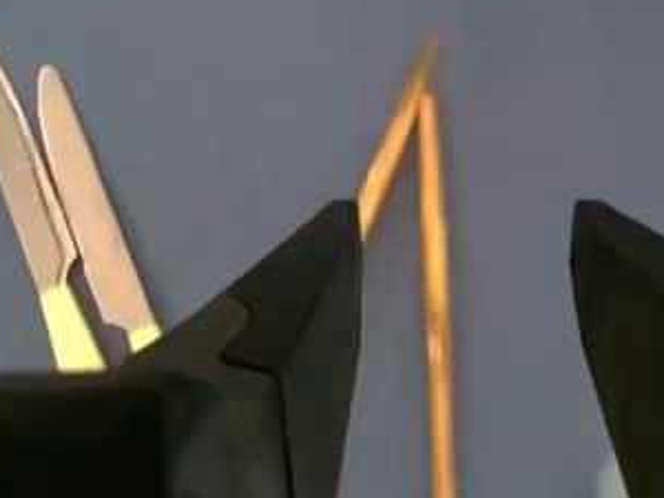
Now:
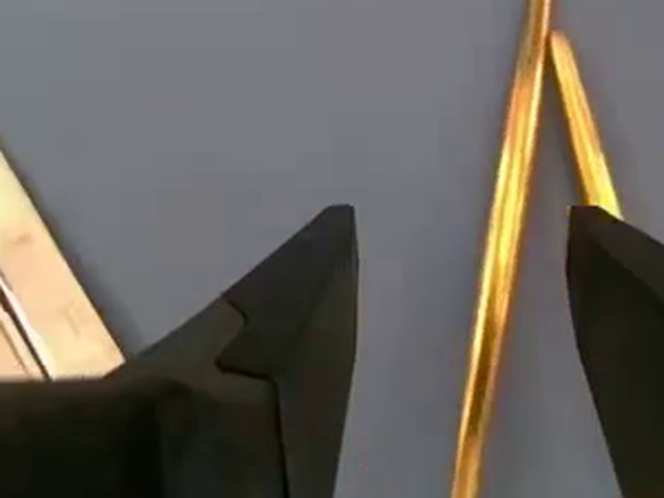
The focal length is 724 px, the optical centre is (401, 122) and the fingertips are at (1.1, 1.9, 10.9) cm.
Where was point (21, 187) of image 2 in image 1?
[85, 139]
